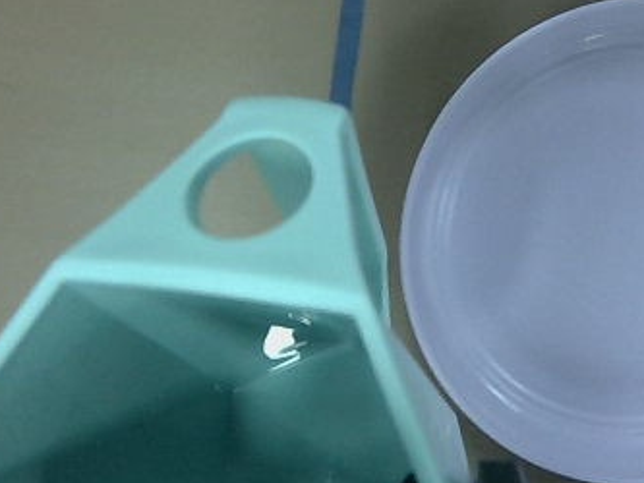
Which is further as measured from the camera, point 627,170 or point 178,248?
point 627,170

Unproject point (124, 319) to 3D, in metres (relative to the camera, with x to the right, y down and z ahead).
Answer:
(-0.039, 0.015, 0.181)

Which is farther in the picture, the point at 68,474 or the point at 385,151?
the point at 385,151

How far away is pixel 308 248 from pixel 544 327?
21.1 cm

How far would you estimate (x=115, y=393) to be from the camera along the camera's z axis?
0.611 feet

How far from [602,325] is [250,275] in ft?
0.80

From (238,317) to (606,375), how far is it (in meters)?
0.22

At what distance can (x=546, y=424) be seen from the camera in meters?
0.38

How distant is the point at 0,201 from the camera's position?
39.9cm

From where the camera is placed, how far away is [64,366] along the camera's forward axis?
16.6 centimetres

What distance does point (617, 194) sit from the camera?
14.78 inches

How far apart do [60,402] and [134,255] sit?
29 millimetres

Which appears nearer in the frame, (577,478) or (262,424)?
(262,424)

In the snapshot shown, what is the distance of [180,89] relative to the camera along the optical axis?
0.39m

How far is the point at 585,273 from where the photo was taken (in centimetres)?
38.1

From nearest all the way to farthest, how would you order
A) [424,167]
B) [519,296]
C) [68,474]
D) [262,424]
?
[68,474], [262,424], [424,167], [519,296]

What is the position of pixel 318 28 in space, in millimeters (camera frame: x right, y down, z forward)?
(-2, -91, 378)

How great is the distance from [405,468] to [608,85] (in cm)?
21.1

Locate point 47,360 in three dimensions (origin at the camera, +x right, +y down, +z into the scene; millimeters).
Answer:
(-47, 20, 160)

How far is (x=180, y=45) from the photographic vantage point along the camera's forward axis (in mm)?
384

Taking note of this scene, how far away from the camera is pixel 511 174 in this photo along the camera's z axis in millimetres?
375

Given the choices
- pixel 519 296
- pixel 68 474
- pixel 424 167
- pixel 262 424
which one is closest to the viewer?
pixel 68 474

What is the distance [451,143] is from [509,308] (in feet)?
0.25
